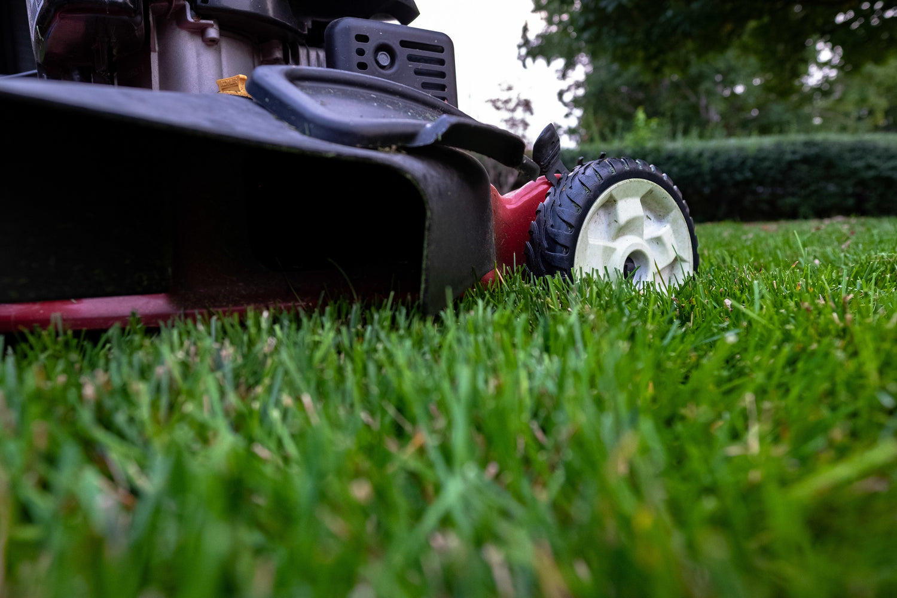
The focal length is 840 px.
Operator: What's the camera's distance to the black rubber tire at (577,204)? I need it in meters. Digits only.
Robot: 0.950
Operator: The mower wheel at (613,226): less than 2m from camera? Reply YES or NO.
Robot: YES.
